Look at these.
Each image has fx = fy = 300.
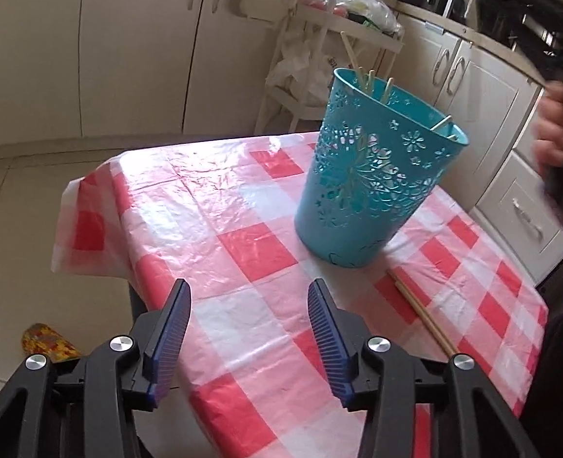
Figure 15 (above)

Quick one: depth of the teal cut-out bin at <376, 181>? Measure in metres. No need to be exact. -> Approx. 0.21 m
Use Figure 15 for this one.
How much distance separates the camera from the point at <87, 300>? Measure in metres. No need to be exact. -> Approx. 0.58 m
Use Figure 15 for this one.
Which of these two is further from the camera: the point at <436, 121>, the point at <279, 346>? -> The point at <436, 121>
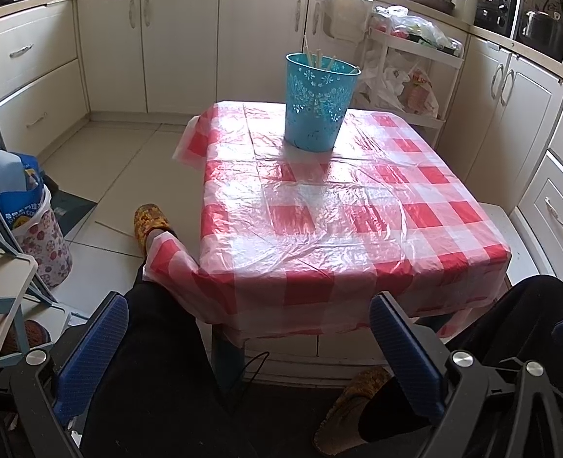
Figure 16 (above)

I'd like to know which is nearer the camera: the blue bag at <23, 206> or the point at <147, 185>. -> The blue bag at <23, 206>
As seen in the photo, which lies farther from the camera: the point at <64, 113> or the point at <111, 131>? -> The point at <111, 131>
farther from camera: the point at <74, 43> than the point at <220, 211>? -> Yes
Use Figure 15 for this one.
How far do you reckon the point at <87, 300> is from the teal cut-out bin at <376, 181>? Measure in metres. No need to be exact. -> Approx. 0.67 m
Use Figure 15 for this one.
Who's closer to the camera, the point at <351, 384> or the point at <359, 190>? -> The point at <351, 384>
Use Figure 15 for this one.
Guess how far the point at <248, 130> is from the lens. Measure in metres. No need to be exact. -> Approx. 1.12 m
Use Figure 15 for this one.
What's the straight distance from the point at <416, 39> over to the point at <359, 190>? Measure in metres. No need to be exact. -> Approx. 1.05 m
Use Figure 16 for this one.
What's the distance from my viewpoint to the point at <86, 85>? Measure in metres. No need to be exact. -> Approx. 1.22 m
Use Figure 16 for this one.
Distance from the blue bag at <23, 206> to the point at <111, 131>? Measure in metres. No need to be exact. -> Approx. 0.98 m
